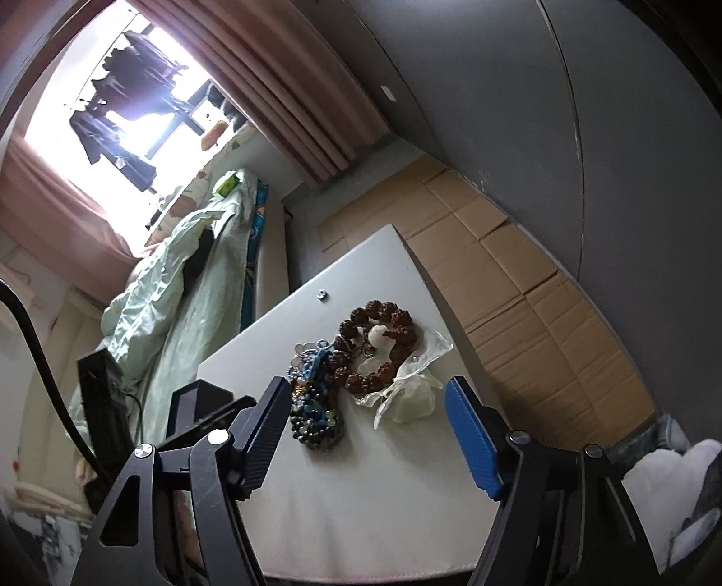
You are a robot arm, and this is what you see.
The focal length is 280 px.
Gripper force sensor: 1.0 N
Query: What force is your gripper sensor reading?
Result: My gripper force sensor reads 1.0 N.
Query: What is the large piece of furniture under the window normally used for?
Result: Sleeping on.
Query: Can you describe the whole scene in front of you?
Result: I'm looking at a pale tabletop in a bedroom, with beaded bracelets and a crumpled piece of thin plastic between my gripper's fingers. Behind it are an unmade bed, a bright window with clothes hanging by it and curtains at the sides. Flattened cardboard covers part of the floor beside a dark grey surface.
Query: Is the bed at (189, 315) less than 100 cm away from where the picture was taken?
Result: Yes.
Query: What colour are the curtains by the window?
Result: The curtains are a dusty pink.
